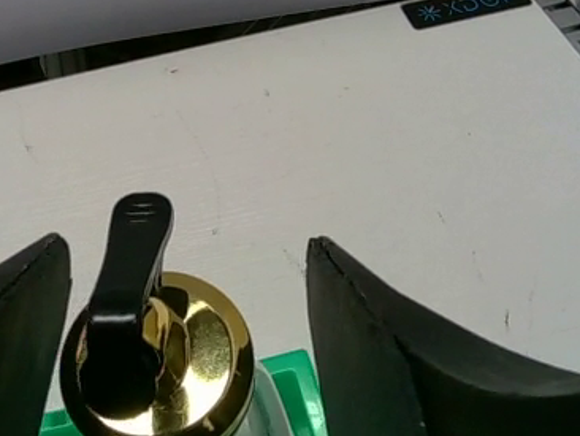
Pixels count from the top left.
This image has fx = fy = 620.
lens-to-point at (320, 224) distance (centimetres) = 44
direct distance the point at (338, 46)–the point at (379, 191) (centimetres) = 14
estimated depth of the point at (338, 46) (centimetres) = 52
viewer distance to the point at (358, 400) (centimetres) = 11
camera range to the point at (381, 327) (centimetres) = 9
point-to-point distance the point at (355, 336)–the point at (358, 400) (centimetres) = 1
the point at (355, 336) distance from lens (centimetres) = 11
